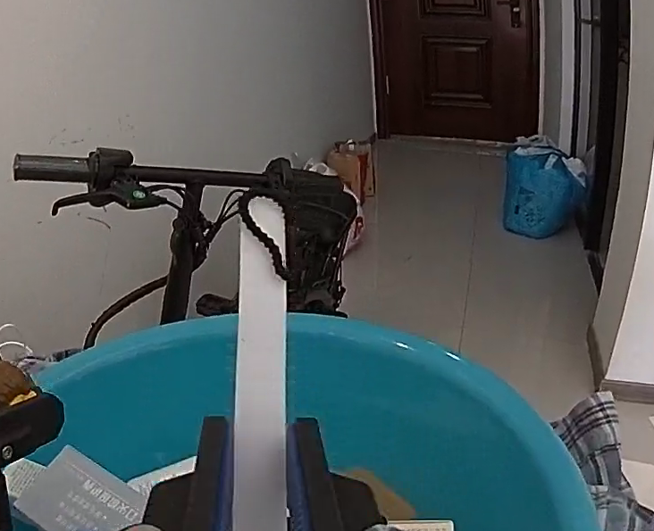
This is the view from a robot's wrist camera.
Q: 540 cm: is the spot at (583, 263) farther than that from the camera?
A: No.
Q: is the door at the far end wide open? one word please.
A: no
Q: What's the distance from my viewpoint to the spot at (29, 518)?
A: 22 cm.
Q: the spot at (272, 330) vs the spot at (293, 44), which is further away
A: The spot at (293, 44).
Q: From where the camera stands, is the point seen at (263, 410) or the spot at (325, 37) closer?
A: The point seen at (263, 410).
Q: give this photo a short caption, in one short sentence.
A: a gripper holds a long white object over a tub in a hallway.
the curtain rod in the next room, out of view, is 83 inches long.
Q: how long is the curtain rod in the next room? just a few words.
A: 83 inches
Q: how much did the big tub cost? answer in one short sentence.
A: i can't tell what the tub cost from a photo.
